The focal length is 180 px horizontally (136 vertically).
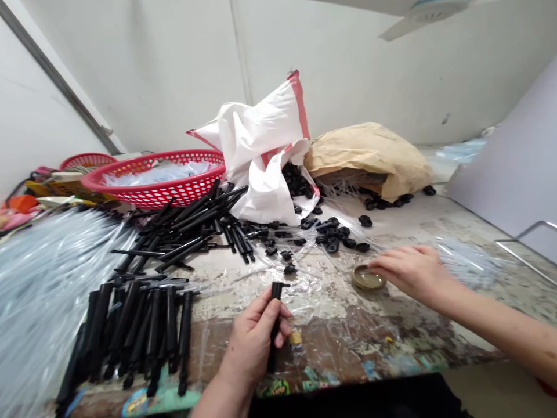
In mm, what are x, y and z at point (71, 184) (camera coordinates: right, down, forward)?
(-1062, -165, 954)

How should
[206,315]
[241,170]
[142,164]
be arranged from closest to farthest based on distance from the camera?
[206,315] < [241,170] < [142,164]

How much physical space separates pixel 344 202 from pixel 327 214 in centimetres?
12.7

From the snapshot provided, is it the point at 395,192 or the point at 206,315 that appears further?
the point at 395,192

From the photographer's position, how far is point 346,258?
1.453ft

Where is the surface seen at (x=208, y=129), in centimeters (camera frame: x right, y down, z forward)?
(-25.0, -37.6, 66.6)

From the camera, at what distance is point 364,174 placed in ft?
2.61

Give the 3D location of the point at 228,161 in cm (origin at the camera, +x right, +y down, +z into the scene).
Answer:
(-17.2, -21.6, 64.5)

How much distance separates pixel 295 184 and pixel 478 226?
63.3 centimetres

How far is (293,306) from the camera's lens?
33.5cm

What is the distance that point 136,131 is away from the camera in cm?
146.9

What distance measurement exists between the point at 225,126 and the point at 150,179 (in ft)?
1.40

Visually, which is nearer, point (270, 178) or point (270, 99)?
point (270, 178)

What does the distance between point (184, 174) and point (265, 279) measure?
72.3 cm

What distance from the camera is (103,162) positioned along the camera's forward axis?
115.6 cm

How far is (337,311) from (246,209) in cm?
38.7

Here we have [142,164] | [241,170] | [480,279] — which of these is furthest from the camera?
[142,164]

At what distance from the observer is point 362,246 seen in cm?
46.4

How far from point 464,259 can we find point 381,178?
0.49 meters

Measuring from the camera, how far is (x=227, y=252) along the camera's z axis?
18.89 inches

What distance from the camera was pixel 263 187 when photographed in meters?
0.47

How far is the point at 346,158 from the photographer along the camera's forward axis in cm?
66.7

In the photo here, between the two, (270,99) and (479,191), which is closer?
(270,99)
